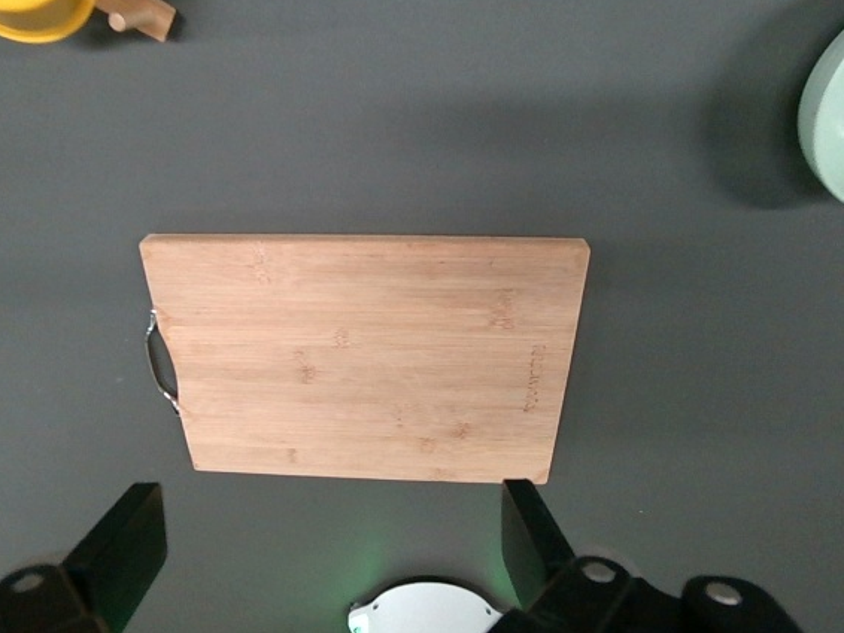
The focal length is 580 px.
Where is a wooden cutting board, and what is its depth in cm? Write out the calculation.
Pixel: (334, 356)
Endpoints: (170, 354), (568, 361)
Apparent span = √((568 − 170)² + (361 − 354)²) = 398 px
Real span ≈ 32.4 cm
Distance from the camera = focal length × real span ÷ apparent span = 580 × 32.4 ÷ 398 = 47.2 cm
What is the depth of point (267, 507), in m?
0.581
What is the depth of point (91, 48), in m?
0.378
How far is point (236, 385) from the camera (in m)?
0.492
